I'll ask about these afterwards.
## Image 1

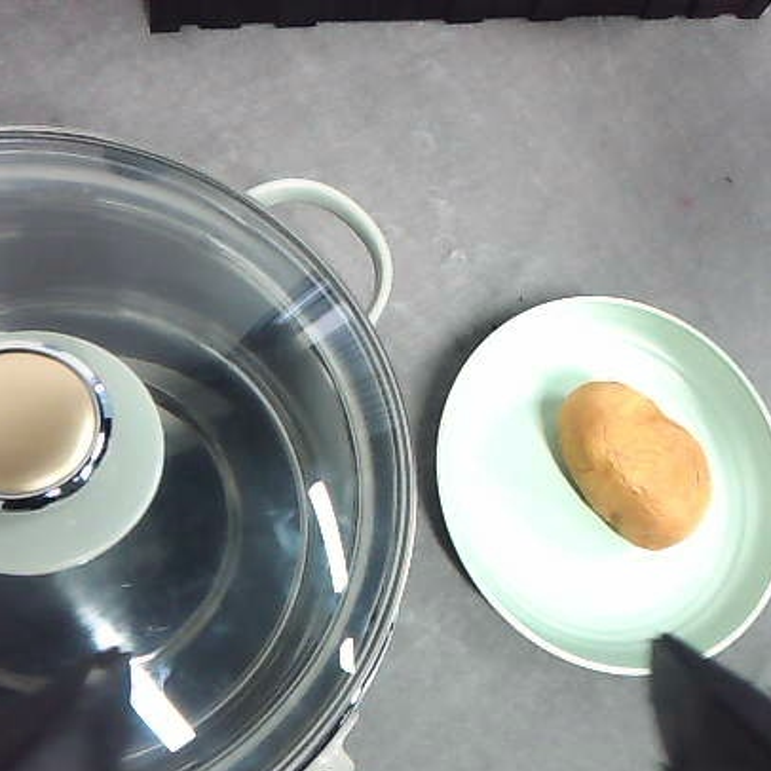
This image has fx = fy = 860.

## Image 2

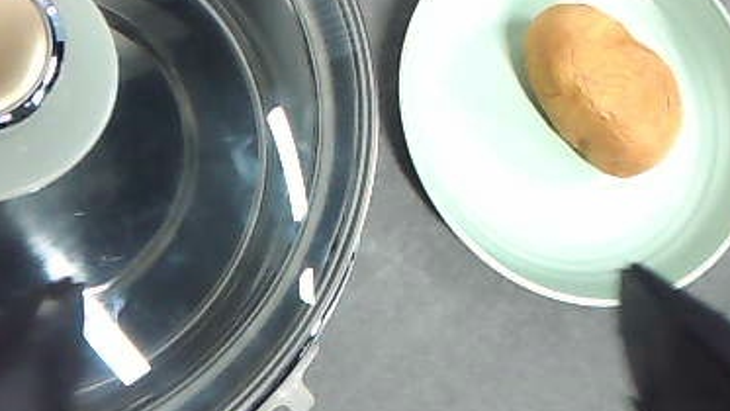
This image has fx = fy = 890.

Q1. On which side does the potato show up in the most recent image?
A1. Right.

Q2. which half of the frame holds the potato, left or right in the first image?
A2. Right.

